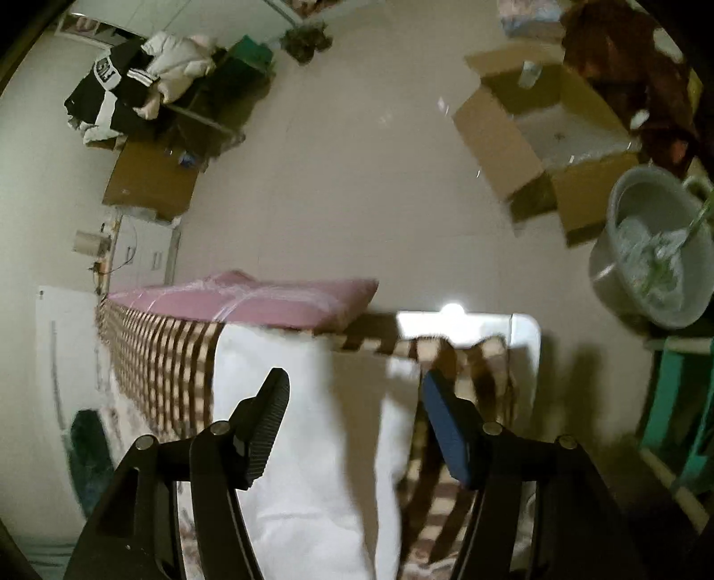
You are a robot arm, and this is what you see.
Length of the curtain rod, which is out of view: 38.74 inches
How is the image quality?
The image is somewhat dim and soft, with dark corners and a bright glare spot near the middle.
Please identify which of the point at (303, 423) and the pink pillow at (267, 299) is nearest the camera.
the point at (303, 423)
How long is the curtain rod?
38.74 inches
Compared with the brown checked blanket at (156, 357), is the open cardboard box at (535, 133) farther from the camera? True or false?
true
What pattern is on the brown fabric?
It has a brown and cream checked pattern.
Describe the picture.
A two-fingered gripper is over white cloth on a checked cover, with a pink pillow beside it and an open cardboard box and a bucket on the floor.
